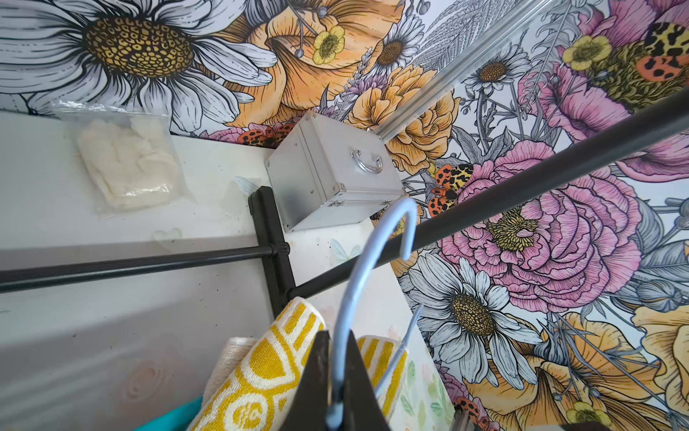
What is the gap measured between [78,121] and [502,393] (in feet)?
3.08

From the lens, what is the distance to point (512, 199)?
0.655 ft

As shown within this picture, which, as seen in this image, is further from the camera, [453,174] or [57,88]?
[453,174]

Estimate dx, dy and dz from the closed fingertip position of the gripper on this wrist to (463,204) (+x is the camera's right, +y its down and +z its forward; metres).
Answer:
(0.117, -0.054, 0.129)

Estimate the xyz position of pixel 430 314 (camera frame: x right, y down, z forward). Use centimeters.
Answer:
(26.4, 27.8, 68.0)

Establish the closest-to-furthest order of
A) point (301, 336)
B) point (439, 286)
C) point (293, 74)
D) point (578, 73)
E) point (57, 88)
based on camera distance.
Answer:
point (301, 336)
point (57, 88)
point (293, 74)
point (578, 73)
point (439, 286)

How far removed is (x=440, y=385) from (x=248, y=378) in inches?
23.37

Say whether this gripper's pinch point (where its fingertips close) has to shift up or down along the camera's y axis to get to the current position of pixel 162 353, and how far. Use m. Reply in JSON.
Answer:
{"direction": "down", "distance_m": 0.107}

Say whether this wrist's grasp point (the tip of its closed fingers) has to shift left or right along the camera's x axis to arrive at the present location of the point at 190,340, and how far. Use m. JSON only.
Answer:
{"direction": "left", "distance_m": 0.185}

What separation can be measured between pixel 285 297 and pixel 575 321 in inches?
23.02

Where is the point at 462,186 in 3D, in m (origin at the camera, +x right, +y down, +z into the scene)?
(0.317, -0.053, 0.614)

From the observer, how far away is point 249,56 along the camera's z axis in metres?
0.36

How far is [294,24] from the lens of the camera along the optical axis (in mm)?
346

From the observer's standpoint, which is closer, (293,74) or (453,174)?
(293,74)

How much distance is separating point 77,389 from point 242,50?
16.01 inches

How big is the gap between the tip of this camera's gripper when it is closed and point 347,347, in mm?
15

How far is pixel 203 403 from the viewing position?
19.6 cm

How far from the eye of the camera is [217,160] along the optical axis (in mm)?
449

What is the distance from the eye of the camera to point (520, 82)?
528mm

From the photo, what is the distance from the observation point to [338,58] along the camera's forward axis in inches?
17.03

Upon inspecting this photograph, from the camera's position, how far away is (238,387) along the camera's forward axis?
200 mm

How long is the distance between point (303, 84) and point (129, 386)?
1.526 ft

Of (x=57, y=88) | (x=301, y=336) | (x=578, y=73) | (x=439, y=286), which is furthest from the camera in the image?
(x=439, y=286)

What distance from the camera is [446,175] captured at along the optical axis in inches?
25.02

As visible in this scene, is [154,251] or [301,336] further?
[154,251]

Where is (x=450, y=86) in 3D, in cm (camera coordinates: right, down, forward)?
(28.6, -29.0, 61.0)

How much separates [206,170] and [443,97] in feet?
1.92
